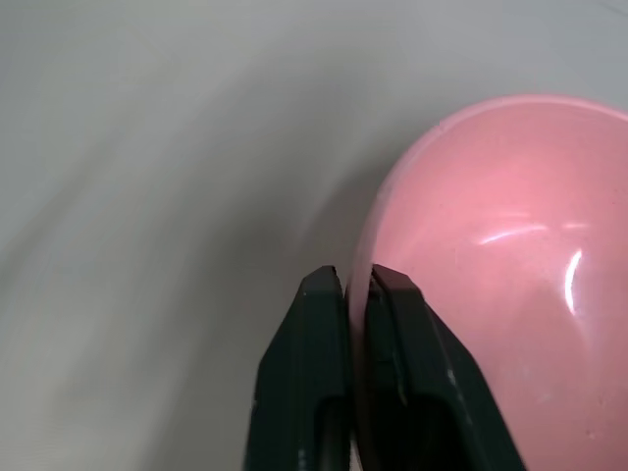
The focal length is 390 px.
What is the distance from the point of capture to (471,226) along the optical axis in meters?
0.128

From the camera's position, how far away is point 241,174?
0.158m

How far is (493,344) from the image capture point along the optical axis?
12.8 centimetres

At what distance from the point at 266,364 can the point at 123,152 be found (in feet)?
0.404

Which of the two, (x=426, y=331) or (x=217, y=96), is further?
(x=217, y=96)

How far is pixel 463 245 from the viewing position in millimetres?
128

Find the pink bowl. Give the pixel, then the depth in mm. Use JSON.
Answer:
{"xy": [492, 245], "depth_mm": 131}

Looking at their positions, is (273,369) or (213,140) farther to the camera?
(213,140)

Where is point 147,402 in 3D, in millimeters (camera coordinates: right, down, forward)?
(-51, 53, 122)

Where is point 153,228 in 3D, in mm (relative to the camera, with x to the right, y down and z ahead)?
(-58, -3, 143)

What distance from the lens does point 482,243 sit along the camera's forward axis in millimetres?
130

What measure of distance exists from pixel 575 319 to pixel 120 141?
0.182 meters

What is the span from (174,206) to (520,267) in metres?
0.128

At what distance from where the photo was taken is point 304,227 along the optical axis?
0.507 feet

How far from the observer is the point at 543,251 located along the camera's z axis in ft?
0.442

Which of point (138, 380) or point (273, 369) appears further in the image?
point (138, 380)

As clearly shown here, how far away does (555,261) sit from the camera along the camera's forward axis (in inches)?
5.33

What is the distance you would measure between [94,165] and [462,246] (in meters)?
0.138
